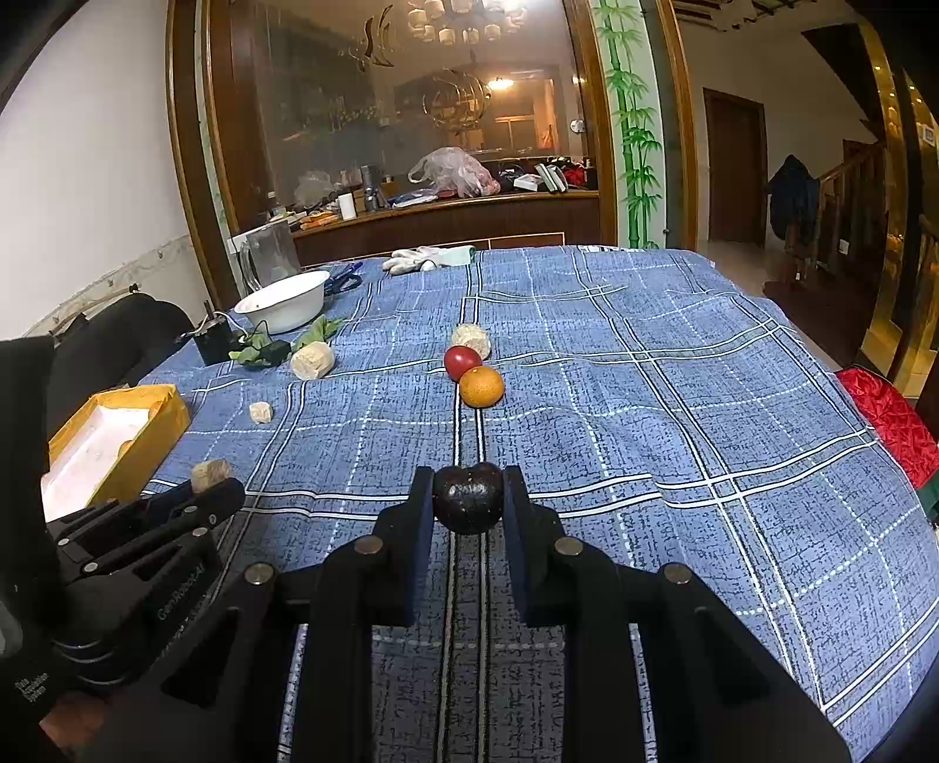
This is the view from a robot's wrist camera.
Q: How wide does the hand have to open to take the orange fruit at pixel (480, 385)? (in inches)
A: About 1.3in
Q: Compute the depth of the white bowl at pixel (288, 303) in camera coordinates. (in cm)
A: About 42.2cm
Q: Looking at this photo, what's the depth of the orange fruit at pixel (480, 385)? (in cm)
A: About 25.5cm
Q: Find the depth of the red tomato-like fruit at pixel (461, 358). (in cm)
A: About 28.2cm
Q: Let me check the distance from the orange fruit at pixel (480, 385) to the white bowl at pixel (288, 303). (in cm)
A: About 31.2cm
